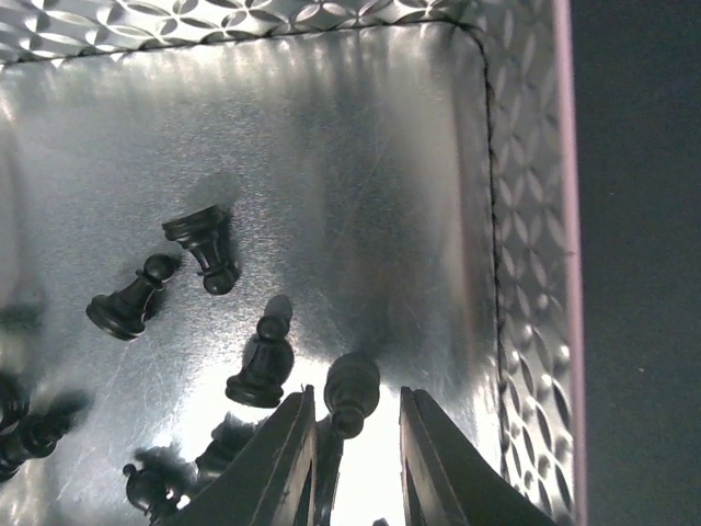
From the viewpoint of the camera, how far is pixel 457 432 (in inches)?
2.77

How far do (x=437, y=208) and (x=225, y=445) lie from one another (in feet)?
0.302

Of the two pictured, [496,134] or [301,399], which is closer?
[301,399]

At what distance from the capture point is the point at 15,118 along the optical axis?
122 mm

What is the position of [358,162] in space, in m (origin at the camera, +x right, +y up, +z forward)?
(0.003, 0.028, 0.119)

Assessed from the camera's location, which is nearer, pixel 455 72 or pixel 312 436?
pixel 312 436

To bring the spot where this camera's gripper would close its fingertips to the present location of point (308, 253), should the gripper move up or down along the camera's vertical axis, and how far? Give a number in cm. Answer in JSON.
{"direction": "up", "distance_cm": 3.6}

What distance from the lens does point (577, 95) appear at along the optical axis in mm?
117

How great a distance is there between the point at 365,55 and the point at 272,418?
0.095 meters

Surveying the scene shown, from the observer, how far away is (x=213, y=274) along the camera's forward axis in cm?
11.5

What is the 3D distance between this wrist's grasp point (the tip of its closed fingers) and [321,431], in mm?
26

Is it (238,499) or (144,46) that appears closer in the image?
(238,499)

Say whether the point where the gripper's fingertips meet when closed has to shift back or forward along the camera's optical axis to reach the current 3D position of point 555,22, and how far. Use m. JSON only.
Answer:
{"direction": "back", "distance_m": 0.023}

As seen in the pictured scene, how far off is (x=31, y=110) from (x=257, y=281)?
0.267ft

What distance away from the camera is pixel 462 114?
0.116 meters

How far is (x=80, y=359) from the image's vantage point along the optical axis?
12.8 cm

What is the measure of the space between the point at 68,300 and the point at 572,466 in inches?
5.39

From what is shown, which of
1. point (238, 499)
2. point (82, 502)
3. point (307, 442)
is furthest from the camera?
point (82, 502)

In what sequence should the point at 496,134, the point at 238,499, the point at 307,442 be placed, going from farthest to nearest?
the point at 496,134 > the point at 307,442 > the point at 238,499

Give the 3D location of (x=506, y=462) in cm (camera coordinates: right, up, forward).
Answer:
(4.6, -5.7, 12.2)

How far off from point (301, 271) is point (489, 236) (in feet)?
0.174

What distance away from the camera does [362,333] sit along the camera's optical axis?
0.123 metres

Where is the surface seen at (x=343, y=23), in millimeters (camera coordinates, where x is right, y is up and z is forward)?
(-1, 63, 112)

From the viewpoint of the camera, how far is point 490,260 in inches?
4.68

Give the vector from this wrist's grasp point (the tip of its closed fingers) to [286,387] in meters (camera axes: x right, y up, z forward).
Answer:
(-0.020, -0.003, 0.030)

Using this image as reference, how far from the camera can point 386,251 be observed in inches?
4.74

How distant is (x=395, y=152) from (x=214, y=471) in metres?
0.102
